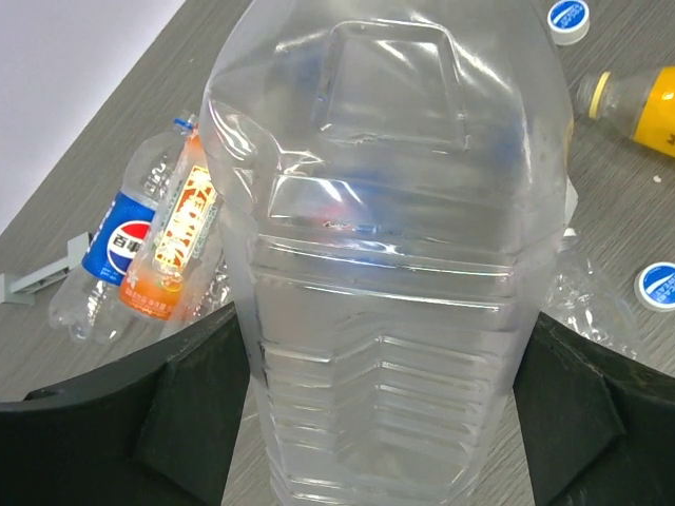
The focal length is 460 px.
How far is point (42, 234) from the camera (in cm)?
52.1
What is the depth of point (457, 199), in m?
0.085
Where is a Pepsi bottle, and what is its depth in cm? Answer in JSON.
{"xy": [85, 297], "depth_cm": 40.3}
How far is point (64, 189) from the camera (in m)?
0.523
